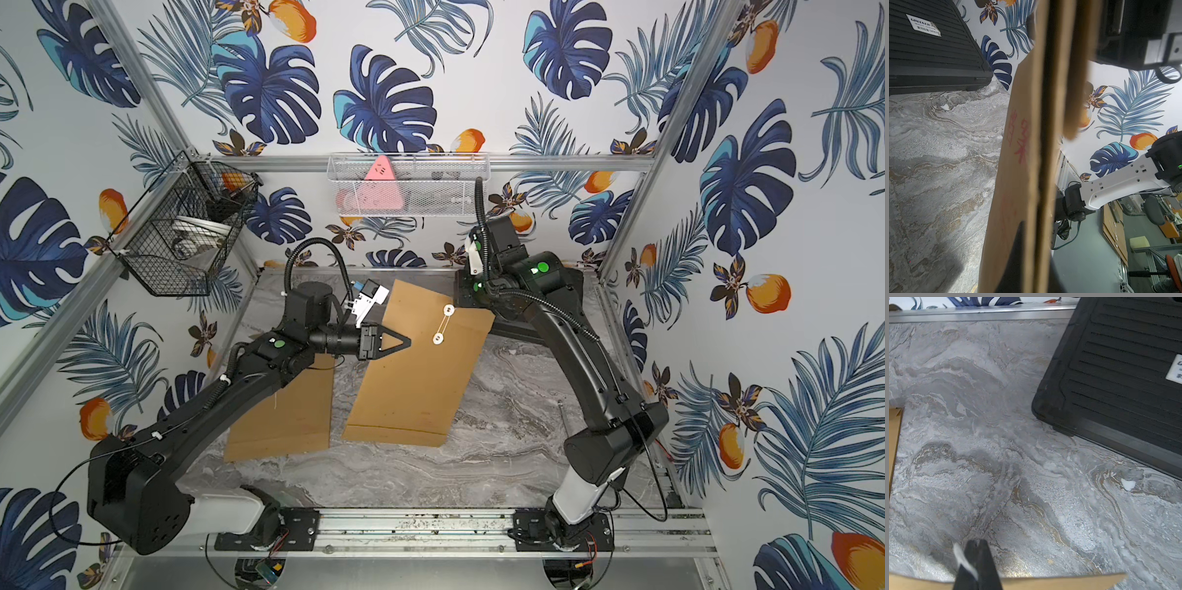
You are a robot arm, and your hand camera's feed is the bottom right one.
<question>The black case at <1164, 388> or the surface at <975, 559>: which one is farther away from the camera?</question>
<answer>The black case at <1164, 388> is farther.</answer>
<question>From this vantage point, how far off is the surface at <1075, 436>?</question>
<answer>I'd estimate 43.2 centimetres.</answer>
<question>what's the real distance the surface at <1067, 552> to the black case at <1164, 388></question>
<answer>About 29.5 centimetres.</answer>
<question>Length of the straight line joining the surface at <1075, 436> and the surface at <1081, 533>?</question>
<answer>Roughly 16.7 centimetres in a straight line.</answer>
